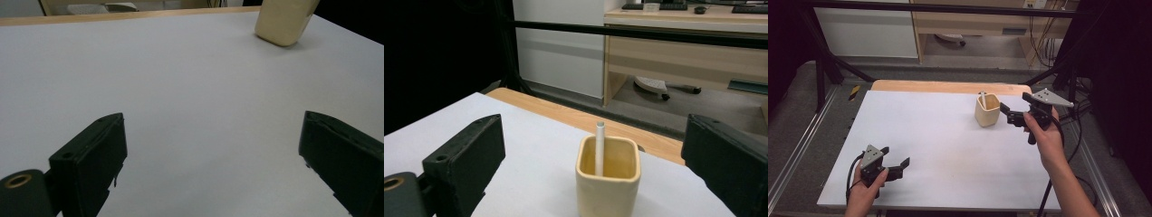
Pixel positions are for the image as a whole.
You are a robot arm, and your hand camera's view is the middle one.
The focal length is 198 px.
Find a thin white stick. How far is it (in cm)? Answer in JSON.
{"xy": [600, 148], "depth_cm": 28.6}
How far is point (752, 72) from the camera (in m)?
1.10
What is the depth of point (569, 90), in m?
1.83
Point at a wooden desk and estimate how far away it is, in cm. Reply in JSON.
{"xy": [691, 50], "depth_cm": 119.7}
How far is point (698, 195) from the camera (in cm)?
32.7
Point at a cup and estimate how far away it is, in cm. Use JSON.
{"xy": [607, 185], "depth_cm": 23.8}
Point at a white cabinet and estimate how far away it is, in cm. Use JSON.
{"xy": [561, 50], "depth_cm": 165.9}
